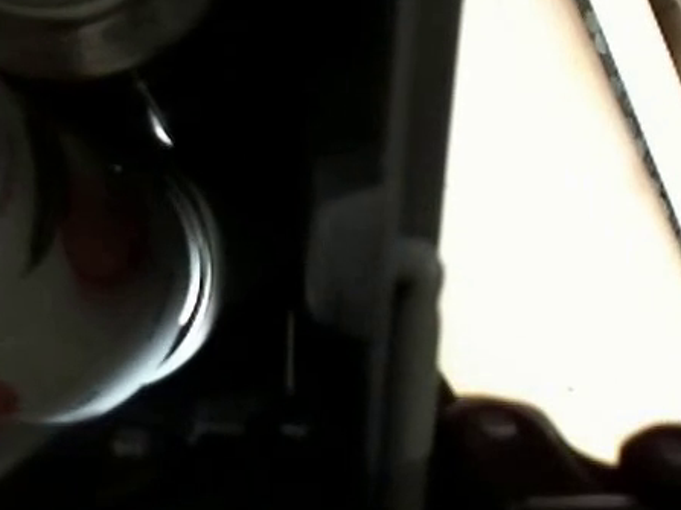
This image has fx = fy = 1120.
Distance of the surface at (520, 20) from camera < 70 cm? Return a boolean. true
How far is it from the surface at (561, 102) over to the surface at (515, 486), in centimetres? 36.9
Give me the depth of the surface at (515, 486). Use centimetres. 12.0
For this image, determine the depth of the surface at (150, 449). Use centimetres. 11.7
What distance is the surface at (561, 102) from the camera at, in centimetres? 47.3
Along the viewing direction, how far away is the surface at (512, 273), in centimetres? 49.4
